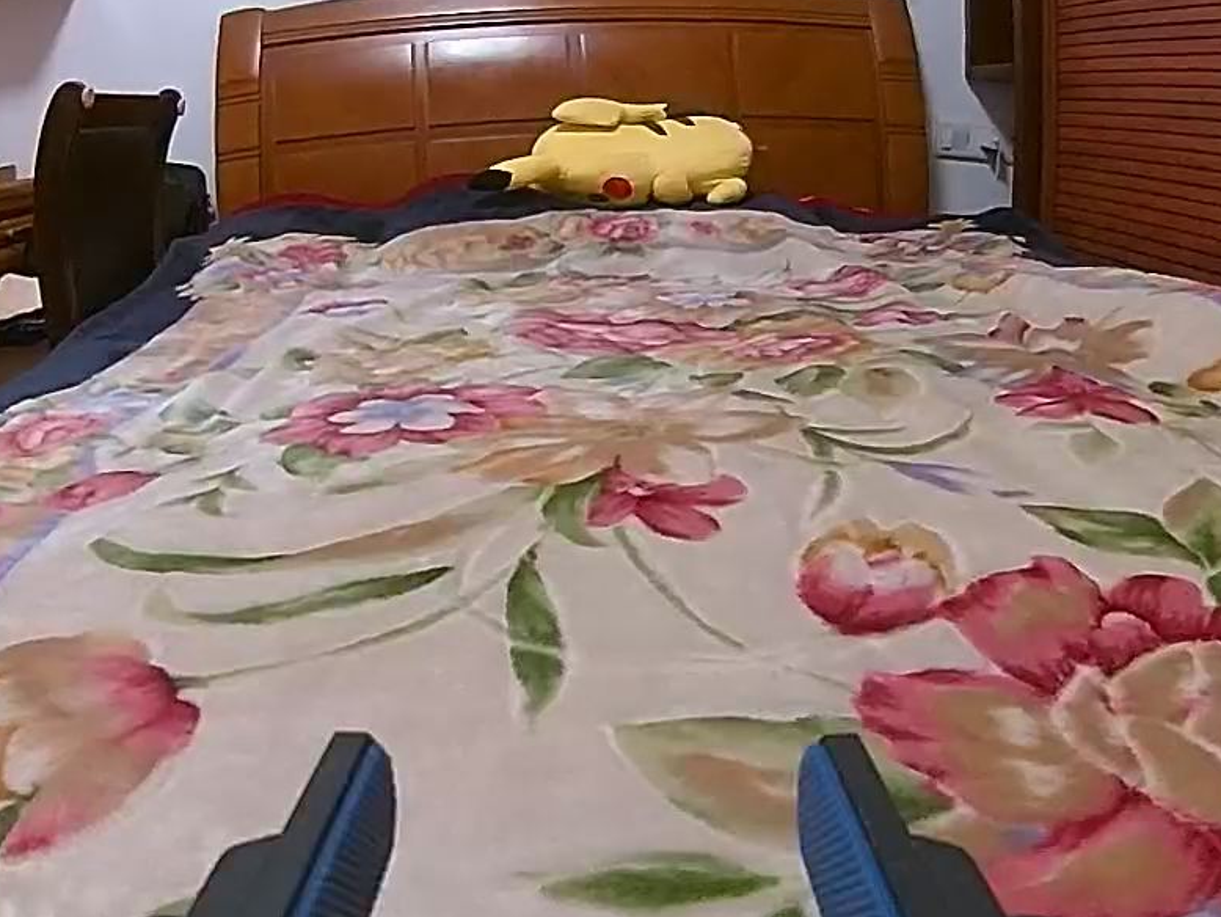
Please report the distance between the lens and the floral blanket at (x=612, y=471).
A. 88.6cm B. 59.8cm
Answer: B
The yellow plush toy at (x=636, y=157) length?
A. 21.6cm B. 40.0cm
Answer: B
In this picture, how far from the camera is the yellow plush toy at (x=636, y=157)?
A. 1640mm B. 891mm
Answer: A
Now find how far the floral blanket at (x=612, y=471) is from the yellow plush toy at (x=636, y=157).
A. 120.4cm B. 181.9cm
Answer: A
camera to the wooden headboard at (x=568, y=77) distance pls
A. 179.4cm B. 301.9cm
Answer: A
